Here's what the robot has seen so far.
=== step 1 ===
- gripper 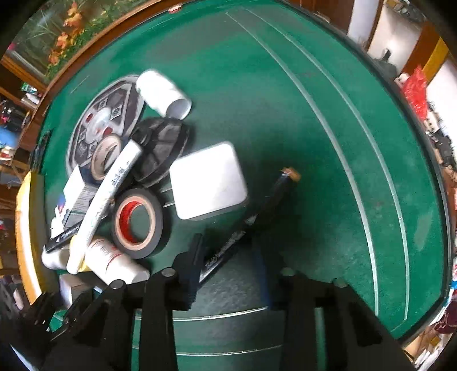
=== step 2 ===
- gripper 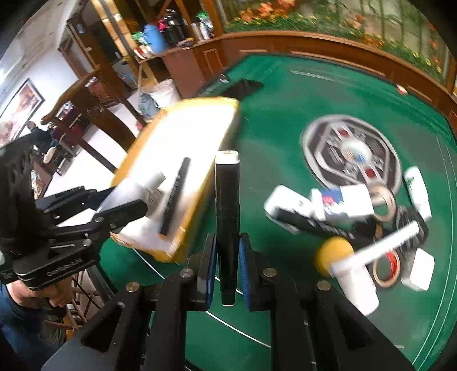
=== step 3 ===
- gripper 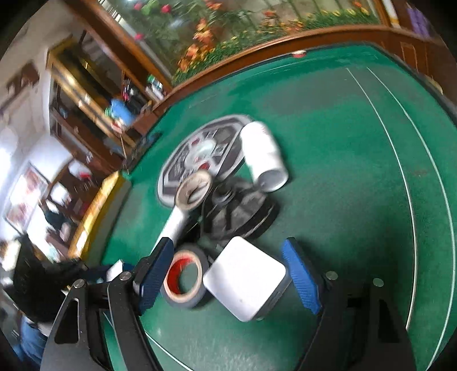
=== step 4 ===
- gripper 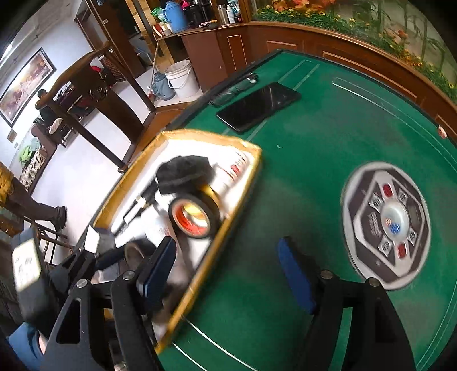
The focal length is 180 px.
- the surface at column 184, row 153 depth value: 0.263 metres
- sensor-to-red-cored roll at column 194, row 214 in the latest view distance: 0.199 metres
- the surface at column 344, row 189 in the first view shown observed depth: 0.126 metres
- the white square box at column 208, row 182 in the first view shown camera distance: 0.132 metres
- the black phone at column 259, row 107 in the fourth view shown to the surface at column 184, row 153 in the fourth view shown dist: 0.161 metres
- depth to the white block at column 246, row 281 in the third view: 0.104 metres
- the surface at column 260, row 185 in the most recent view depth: 0.234 metres
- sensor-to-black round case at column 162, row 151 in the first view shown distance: 0.152 metres
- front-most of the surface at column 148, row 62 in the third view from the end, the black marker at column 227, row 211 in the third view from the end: the black marker at column 227, row 211 in the third view from the end
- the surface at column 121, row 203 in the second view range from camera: 0.136 metres
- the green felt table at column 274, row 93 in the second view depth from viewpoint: 0.364 metres
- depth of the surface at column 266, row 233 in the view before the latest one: 0.138 metres
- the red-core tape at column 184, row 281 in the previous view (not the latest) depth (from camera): 0.145 metres
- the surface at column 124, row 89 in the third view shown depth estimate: 1.548 metres
